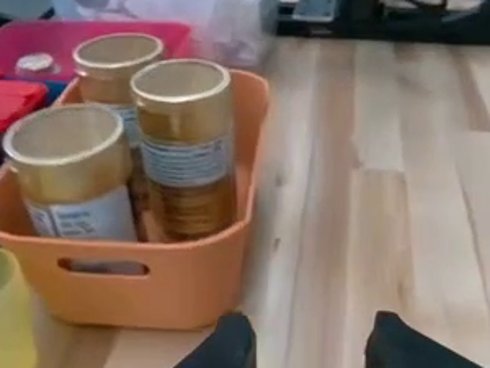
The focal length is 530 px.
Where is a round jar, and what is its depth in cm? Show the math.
Pixel: (180, 87)
Edge pixels: (142, 155), (232, 142)
Apparent size = sqrt((232 - 142)^2 + (155 - 142)^2) = 91 px
True size ≈ 5.6 cm
Distance = focal length * true size / apparent size = 530 * 5.6 / 91 = 32.6 cm
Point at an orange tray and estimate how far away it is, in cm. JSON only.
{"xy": [177, 298], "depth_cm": 28.8}
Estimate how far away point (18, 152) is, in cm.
25.5
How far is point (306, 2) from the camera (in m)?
0.715
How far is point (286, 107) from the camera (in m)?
0.533
